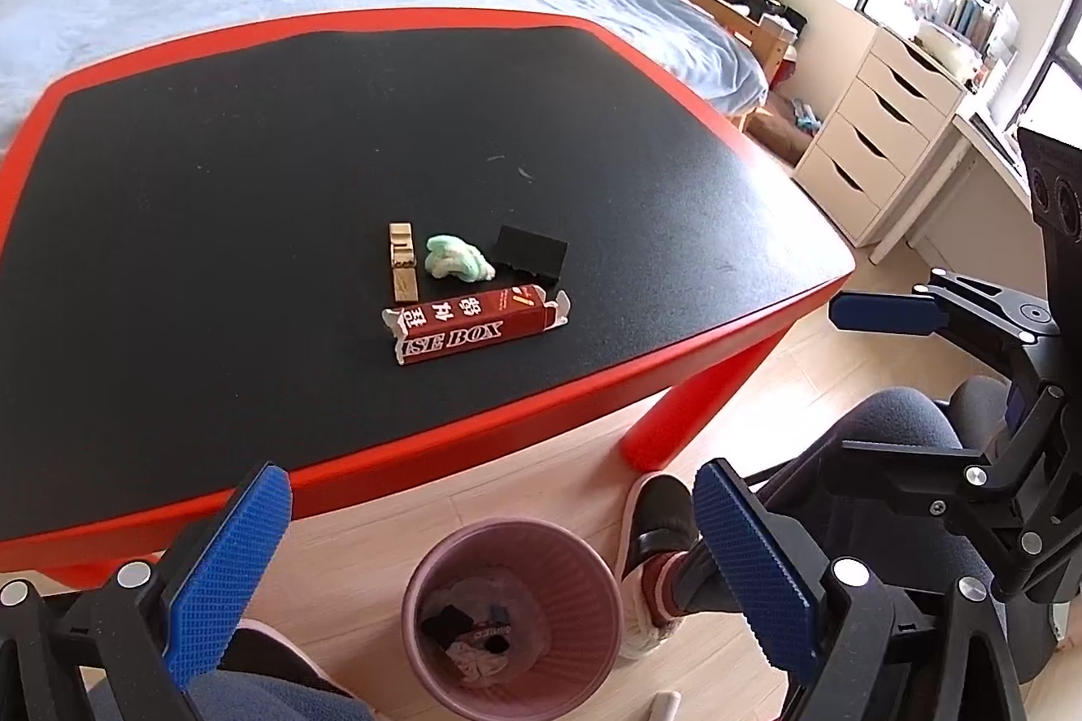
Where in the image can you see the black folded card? x=529, y=250
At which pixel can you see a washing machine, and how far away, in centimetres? not in view
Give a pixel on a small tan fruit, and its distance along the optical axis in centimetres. not in view
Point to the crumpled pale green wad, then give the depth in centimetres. x=458, y=257, 25.9 centimetres
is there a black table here yes
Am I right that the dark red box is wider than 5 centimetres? no
